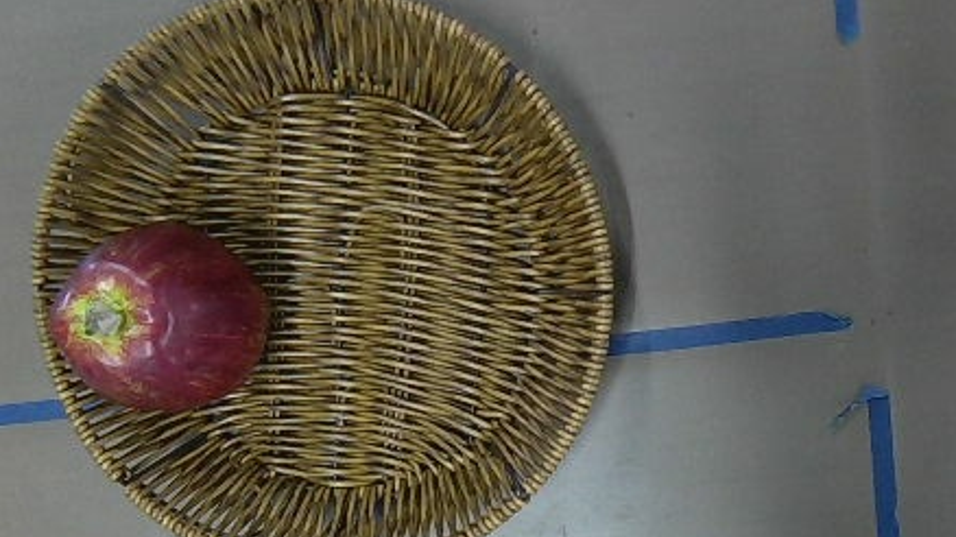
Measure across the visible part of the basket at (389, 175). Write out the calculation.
True size ~ 25.3 cm
Edge pixels: (33, 280), (610, 280)
Size in the image = 610 - 33 = 577 px
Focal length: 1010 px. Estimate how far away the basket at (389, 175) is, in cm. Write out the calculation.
Depth = focal length * true size / size in the image = 1010 * 25.3 / 577 = 44.3 cm
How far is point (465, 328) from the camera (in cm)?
46.6
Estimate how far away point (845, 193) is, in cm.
45.3
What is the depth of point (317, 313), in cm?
47.0
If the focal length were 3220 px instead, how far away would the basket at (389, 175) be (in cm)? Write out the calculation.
Depth = focal length * true size / size in the image = 3220 * 25.3 / 577 = 141.2 cm
